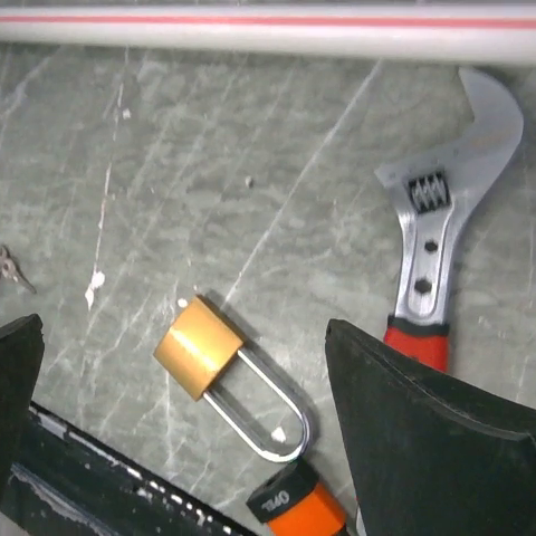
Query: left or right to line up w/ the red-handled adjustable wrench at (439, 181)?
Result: Right
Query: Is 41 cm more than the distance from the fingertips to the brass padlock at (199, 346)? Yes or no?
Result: Yes
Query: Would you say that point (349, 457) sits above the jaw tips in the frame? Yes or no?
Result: No
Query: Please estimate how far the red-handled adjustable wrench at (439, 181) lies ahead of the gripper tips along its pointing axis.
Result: 10.2 cm
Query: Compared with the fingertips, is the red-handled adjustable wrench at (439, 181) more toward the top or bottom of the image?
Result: Top
